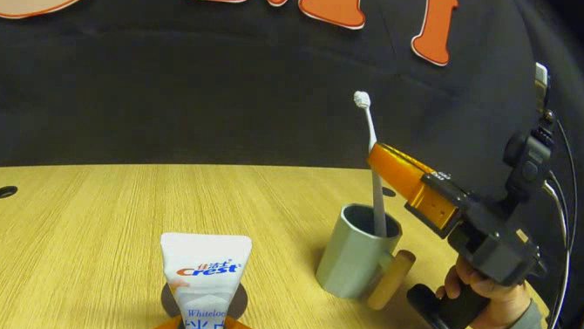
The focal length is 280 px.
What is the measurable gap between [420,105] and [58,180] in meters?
1.002

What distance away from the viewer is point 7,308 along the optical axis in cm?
15.1

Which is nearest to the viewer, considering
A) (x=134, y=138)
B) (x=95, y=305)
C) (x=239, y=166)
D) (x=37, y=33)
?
(x=95, y=305)

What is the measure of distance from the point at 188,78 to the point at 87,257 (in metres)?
0.437

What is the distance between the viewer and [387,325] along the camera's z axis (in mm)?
307

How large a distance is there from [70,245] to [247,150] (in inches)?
19.02

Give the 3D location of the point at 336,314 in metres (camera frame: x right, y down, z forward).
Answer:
(0.072, 0.211, 0.313)

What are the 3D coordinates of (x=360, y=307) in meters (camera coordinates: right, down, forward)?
(0.110, 0.212, 0.333)

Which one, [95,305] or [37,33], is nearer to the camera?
[95,305]

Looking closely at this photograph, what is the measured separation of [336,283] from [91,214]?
425 millimetres

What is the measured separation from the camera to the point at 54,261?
260 millimetres

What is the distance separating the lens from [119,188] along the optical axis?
1.583 feet

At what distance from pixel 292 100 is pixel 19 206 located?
659 mm

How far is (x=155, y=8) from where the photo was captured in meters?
0.414

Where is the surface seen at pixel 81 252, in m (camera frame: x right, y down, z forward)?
(-0.297, 0.141, 0.297)

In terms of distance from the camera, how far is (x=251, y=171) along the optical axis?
2.286 ft

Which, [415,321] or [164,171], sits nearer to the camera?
[415,321]

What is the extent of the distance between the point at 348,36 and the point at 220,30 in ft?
0.996

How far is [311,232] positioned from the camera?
49.8 cm

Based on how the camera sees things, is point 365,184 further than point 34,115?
Yes

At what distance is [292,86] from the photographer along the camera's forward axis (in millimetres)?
643

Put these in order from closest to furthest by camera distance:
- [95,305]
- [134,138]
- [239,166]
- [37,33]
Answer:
[95,305], [37,33], [134,138], [239,166]

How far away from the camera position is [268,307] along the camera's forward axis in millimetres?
302
